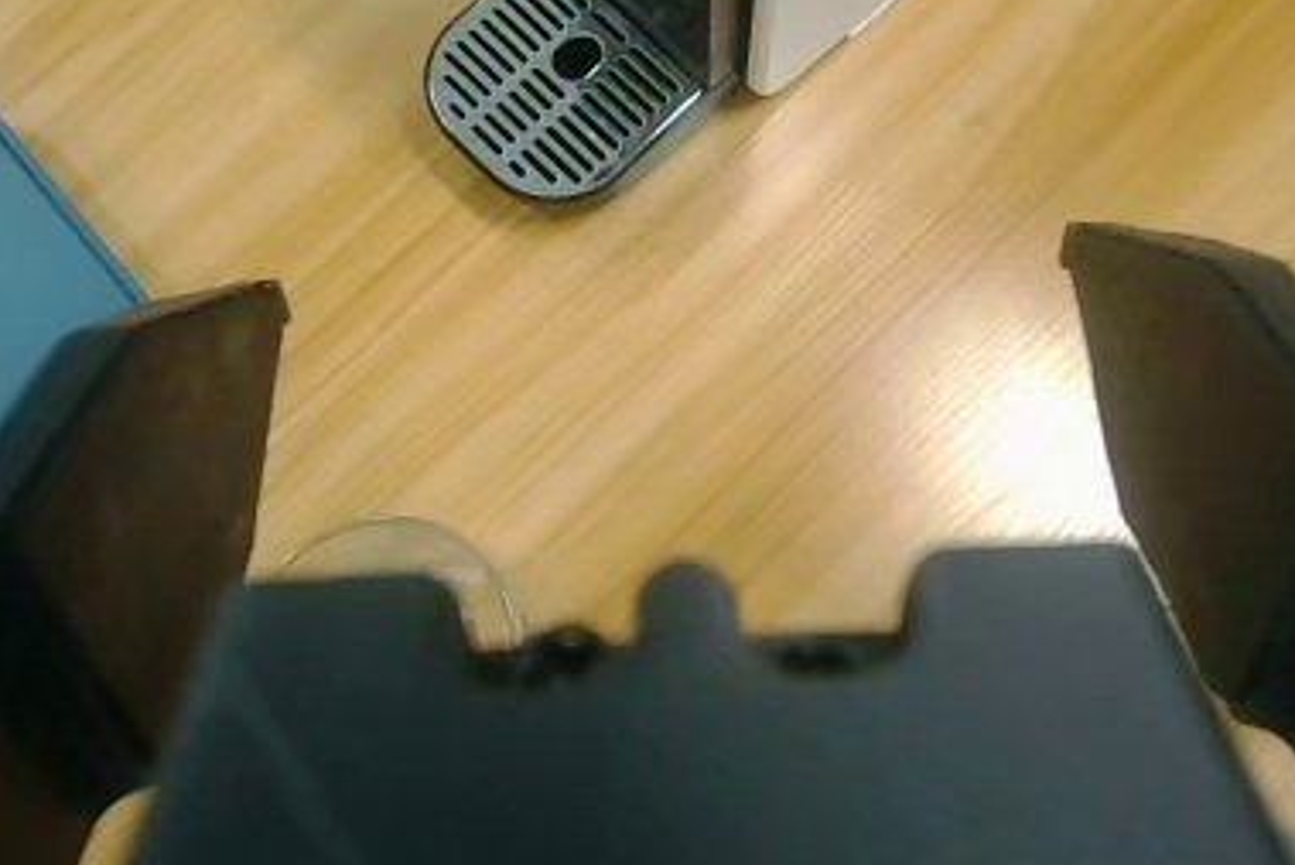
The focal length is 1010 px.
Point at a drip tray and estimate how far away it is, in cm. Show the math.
Position in the image: (551, 87)
Endpoints: (473, 6), (632, 166)
Span in pixels = sqrt((632 - 473)^2 + (166 - 6)^2) = 226 px
Real span: about 8.2 cm
Distance from the camera = focal length * real span / span in pixels = 1010 * 8.2 / 226 = 36.6 cm
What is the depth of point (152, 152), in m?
0.377
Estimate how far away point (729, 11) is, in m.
0.314
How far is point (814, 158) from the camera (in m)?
0.374
